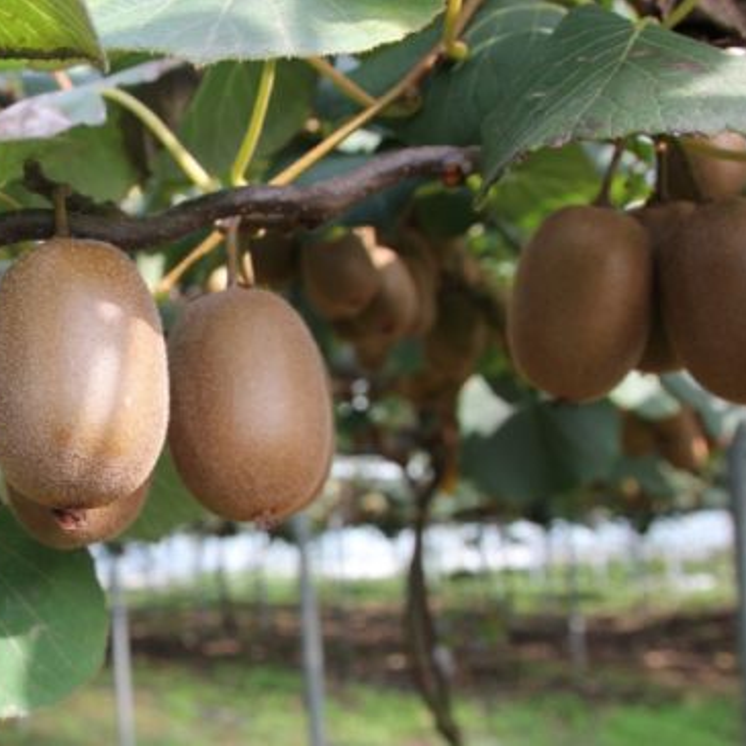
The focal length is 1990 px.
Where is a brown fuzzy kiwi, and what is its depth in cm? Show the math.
Location: (74, 375)
Edges: (70, 240), (78, 505)
Apparent size = sqrt((78 - 70)**2 + (505 - 240)**2) = 265 px
Actual size ~ 6.5 cm
Depth = focal length * actual size / apparent size = 1990 * 6.5 / 265 = 48.8 cm
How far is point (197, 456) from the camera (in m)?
0.521
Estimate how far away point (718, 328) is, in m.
0.562
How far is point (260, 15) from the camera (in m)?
0.496
